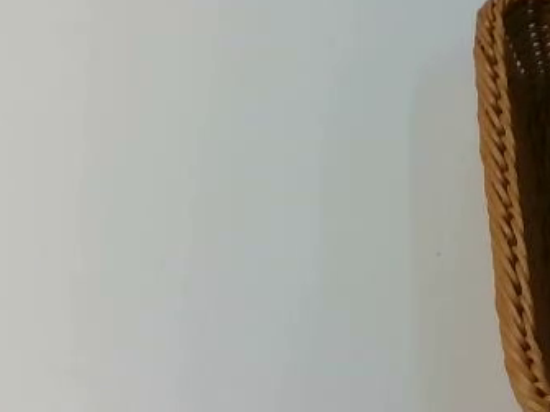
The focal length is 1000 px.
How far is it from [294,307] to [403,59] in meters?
0.207

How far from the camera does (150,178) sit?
578 millimetres

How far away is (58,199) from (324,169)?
15.0cm

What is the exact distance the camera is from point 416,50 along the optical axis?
64.3 cm

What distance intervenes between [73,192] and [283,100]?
13.9 cm

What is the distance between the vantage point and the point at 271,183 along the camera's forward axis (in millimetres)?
568

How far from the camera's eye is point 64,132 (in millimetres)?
610

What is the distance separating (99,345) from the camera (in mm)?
497

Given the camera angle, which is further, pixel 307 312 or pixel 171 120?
pixel 171 120

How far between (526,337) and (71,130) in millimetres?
320

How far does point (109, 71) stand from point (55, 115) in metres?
0.049

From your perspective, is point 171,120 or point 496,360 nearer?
point 496,360

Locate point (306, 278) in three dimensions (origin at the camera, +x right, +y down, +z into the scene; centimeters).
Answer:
(1.6, 3.7, 51.8)

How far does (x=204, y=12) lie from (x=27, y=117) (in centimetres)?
14.3

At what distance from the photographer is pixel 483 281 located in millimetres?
509

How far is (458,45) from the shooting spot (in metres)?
0.643

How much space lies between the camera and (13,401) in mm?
478

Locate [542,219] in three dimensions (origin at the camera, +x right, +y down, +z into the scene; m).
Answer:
(0.139, 0.007, 0.520)

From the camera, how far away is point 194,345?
0.493m

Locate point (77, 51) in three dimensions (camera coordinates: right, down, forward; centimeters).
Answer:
(-12.7, -9.9, 66.5)

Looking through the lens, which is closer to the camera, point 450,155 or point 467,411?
point 467,411
